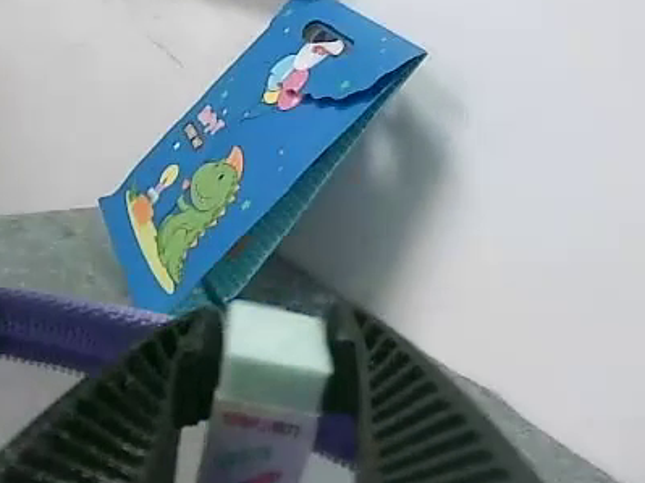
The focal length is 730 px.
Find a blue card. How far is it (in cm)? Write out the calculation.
Position in the image: (249, 159)
Edges: (128, 288), (378, 24)
Apparent size = sqrt((378 - 128)^2 + (288 - 24)^2) = 364 px
Real size: about 25.4 cm
Depth = focal length * real size / apparent size = 730 * 25.4 / 364 = 50.9 cm
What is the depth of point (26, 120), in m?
0.982
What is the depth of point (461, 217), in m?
0.532
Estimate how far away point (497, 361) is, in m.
0.519
